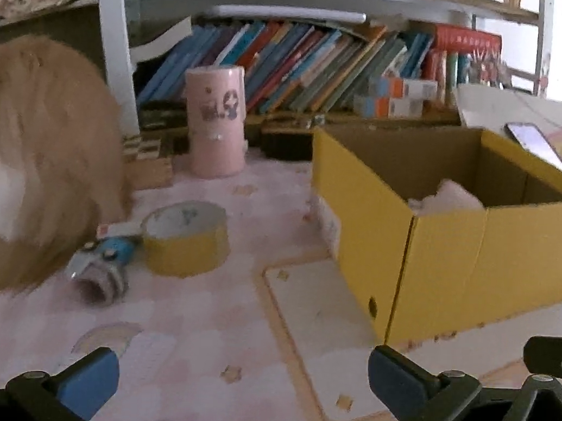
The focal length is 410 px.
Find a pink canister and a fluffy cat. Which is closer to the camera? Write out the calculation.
Pink canister: at (214, 90), depth ≈ 53.9 cm
Fluffy cat: at (3, 141), depth ≈ 35.0 cm
Comparison: 35.0 < 53.9
Closer: fluffy cat
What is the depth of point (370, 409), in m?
0.26
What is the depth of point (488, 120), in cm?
62.8
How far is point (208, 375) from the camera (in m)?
0.29
